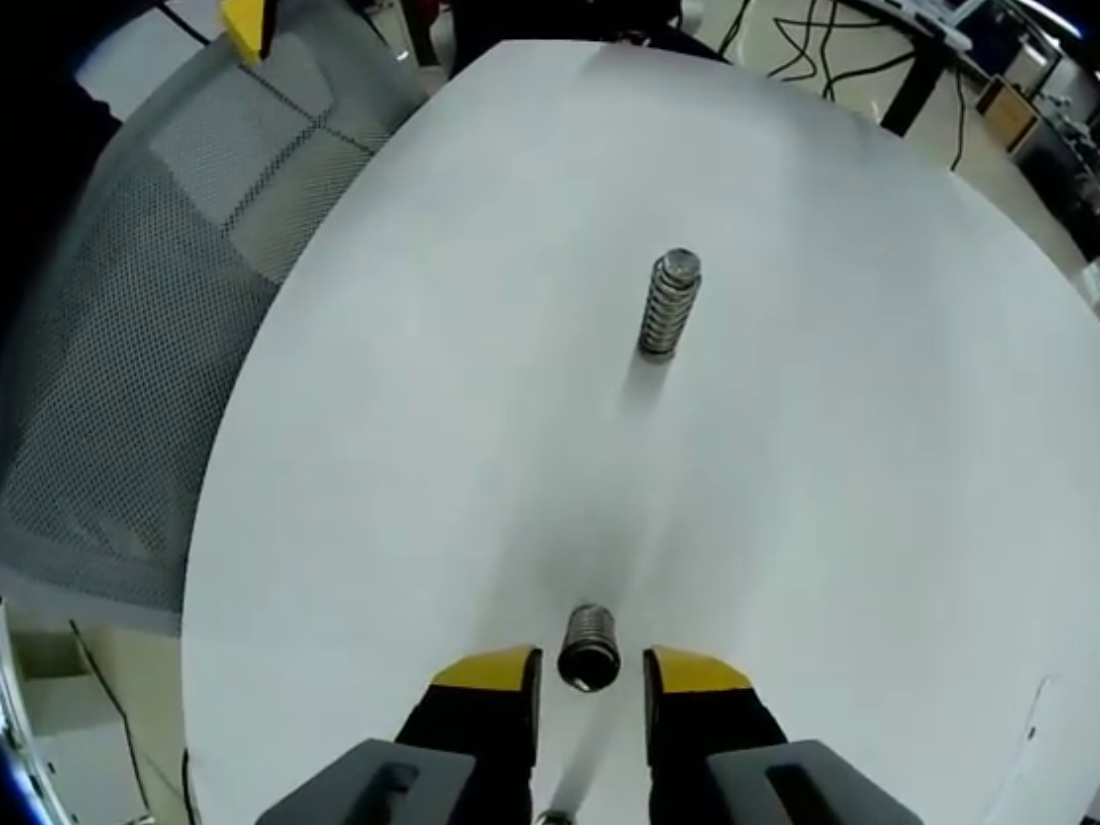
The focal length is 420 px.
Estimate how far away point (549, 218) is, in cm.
18.4
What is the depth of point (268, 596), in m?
0.152
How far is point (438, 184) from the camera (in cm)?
19.3
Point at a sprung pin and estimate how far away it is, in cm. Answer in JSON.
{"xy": [588, 647], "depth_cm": 9.3}
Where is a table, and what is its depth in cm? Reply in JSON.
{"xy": [885, 382], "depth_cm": 16.5}
